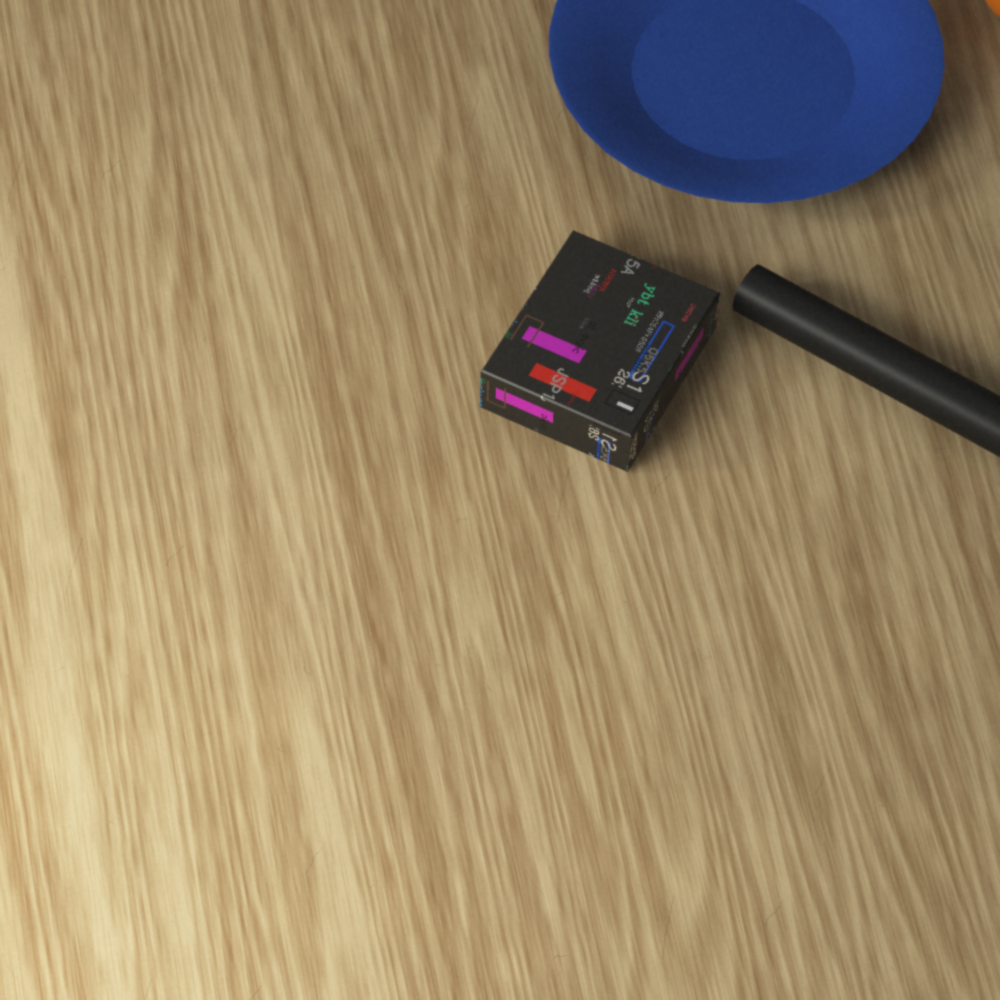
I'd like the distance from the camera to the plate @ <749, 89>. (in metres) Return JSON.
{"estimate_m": 1.82}
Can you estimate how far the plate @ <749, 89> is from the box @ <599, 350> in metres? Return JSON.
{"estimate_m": 0.20}
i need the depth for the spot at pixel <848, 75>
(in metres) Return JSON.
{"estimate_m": 1.83}
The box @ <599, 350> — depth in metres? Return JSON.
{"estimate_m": 1.70}
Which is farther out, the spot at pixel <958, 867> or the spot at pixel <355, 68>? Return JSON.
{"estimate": "spot at pixel <355, 68>"}
